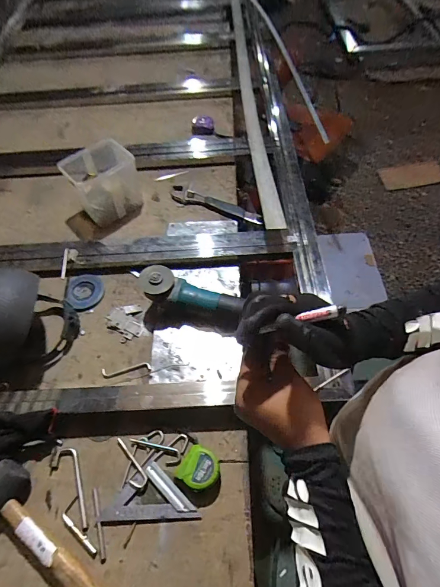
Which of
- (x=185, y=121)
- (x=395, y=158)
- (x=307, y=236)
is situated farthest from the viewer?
(x=395, y=158)

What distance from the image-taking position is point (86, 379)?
2.241 feet

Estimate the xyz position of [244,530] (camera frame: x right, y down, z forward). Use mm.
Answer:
(40, 385, 538)

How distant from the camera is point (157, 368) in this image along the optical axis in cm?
68.7

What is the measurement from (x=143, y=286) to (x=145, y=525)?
0.42m

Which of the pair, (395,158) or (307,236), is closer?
(307,236)

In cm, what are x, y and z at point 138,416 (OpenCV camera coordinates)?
(-14.9, 22.5, 60.4)

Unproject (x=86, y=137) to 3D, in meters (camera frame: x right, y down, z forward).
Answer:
(-0.455, -0.531, 1.133)

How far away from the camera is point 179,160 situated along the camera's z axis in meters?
0.97

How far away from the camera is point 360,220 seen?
6.558 ft

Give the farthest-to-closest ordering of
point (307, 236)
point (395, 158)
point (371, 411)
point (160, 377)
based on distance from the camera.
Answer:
1. point (395, 158)
2. point (307, 236)
3. point (160, 377)
4. point (371, 411)

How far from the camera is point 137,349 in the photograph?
71.0 cm

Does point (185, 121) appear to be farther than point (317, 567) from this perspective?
Yes

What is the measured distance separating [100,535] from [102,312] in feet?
1.40

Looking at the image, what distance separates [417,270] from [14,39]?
6.965 ft

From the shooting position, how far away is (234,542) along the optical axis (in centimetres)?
53.0

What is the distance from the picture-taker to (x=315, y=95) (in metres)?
1.47

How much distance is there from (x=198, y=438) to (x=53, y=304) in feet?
1.47

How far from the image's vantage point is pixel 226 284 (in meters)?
0.80

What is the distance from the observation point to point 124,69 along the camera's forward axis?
3.501ft

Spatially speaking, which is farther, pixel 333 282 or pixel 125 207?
pixel 333 282

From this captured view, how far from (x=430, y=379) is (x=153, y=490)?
1.572ft

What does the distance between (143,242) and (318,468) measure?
0.64 metres
